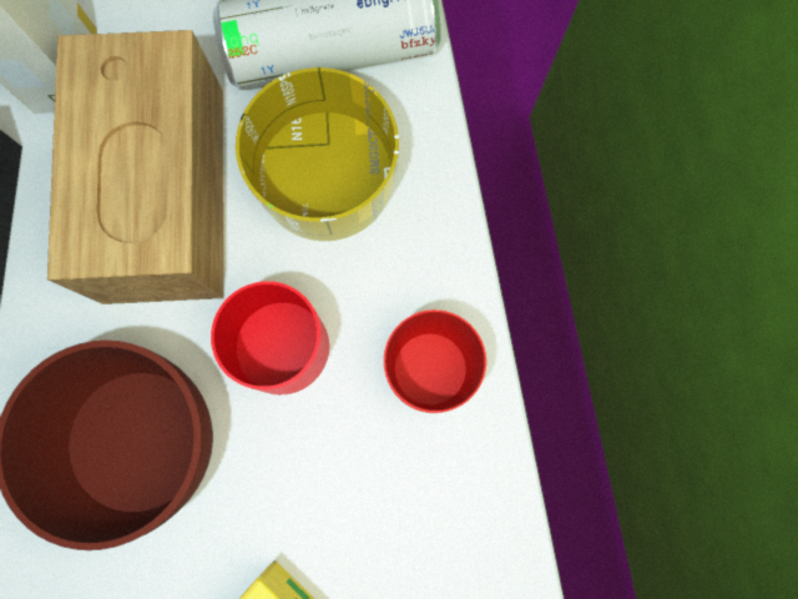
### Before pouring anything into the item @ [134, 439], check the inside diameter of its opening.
Around 9.8 cm

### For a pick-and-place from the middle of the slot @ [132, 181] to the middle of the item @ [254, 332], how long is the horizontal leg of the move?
Around 10.7 cm

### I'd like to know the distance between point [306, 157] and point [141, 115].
Around 10.5 cm

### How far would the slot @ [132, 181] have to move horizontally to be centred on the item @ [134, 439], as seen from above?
Around 13.7 cm

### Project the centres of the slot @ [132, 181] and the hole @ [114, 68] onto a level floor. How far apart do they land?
Around 6.7 cm

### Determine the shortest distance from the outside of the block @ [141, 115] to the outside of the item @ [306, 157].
Around 1.9 cm

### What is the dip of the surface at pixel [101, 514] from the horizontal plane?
Around 74°

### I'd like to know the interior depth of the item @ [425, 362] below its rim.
Around 4.9 cm

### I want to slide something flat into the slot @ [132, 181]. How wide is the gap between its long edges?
Around 3.7 cm

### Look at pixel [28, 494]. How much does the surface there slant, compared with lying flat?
Around 86°

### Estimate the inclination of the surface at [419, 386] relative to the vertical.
Around 90°

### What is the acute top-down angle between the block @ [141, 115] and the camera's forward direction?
Around 5°

